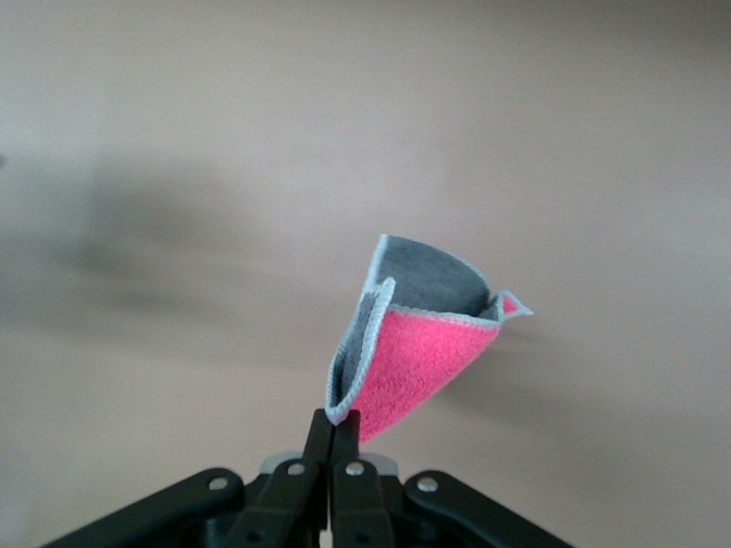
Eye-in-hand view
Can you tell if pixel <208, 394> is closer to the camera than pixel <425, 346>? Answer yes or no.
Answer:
no
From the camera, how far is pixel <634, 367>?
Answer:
It's 49.8 cm away.
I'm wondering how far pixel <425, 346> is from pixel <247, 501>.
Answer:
Roughly 9.8 cm in a straight line.
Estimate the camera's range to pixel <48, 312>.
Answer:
Approximately 58.9 cm.
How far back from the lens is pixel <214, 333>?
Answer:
I'd estimate 56.2 cm.
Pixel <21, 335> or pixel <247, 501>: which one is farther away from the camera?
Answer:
Pixel <21, 335> lies farther out.
